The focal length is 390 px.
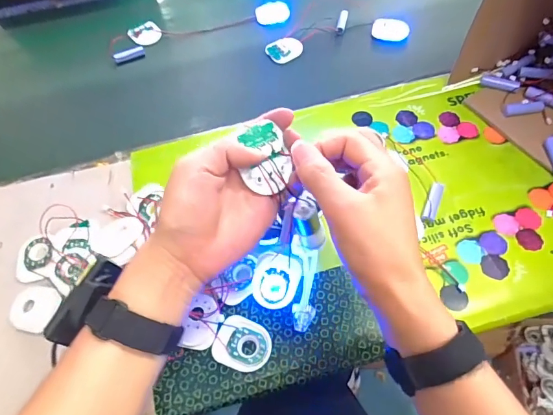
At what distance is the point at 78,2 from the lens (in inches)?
30.43

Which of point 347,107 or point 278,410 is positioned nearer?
point 278,410

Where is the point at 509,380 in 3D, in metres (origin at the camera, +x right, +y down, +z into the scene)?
(0.590, 0.438, 1.000)

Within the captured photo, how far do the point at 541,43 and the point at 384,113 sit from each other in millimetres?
238

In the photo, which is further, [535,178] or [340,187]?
[535,178]

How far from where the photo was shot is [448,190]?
492mm

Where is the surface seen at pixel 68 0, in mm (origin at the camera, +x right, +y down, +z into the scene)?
(-407, -405, 771)

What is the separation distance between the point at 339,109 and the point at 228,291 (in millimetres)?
306

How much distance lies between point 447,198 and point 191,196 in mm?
340

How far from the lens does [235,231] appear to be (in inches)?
12.00

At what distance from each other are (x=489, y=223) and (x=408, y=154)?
13.0 cm

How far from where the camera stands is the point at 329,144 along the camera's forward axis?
11.39 inches

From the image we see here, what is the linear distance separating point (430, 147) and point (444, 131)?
1.31 inches

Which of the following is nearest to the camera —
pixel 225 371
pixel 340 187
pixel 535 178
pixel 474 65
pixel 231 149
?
pixel 340 187

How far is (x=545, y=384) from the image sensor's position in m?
0.966

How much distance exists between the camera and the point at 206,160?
0.276 meters

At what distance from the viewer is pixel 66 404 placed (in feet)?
0.829

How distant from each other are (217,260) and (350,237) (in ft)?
0.342

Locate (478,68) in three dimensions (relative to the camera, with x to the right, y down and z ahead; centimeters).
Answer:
(28.7, -19.7, 56.0)

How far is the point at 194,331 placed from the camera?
40.7 cm

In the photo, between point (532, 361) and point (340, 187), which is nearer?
point (340, 187)

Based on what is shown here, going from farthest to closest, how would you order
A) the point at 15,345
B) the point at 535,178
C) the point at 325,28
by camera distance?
1. the point at 325,28
2. the point at 535,178
3. the point at 15,345

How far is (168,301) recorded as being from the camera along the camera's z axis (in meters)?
0.284
